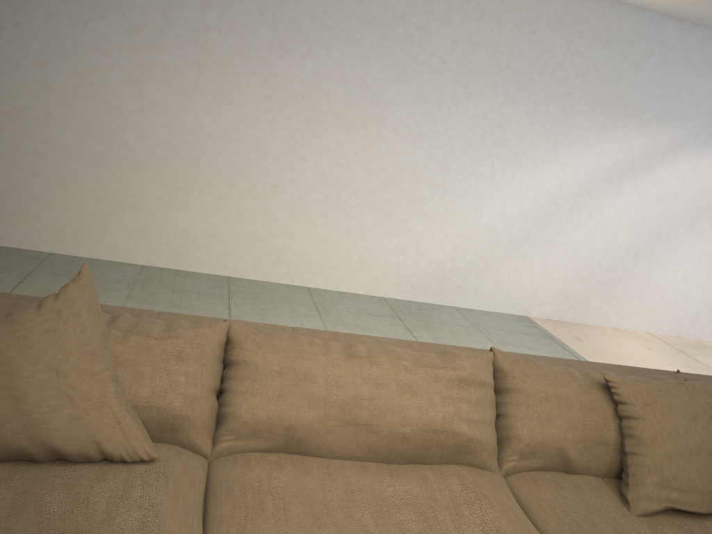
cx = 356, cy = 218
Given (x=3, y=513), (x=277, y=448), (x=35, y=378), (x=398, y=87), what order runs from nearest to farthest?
(x=3, y=513) < (x=35, y=378) < (x=277, y=448) < (x=398, y=87)

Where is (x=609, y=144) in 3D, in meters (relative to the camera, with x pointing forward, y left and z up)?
(4.82, -1.99, 0.58)

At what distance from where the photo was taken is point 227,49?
409 cm

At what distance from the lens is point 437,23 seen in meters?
4.35

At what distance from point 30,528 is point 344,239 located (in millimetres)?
3438

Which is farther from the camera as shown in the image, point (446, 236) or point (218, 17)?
point (446, 236)

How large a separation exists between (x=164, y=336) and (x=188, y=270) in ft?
9.44

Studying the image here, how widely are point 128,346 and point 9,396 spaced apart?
269 millimetres

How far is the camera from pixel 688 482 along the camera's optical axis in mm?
1654

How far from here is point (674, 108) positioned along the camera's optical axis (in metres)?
4.88

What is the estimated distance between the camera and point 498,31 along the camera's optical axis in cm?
445

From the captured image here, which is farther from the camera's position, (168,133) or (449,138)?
(449,138)

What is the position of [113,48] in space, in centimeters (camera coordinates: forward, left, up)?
(394, 156, 109)

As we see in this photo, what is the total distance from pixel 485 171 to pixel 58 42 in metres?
3.05

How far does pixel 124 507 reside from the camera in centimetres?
125

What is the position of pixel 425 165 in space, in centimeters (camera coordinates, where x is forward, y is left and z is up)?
(454, -51, 39)

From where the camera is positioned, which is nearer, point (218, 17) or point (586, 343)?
point (218, 17)

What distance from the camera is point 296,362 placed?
5.25ft

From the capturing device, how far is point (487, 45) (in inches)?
175

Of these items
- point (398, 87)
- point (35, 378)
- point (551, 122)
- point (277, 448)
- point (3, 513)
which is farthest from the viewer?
point (551, 122)

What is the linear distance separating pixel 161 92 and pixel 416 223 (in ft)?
6.62

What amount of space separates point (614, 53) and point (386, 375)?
12.9ft

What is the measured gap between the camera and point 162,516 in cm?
124
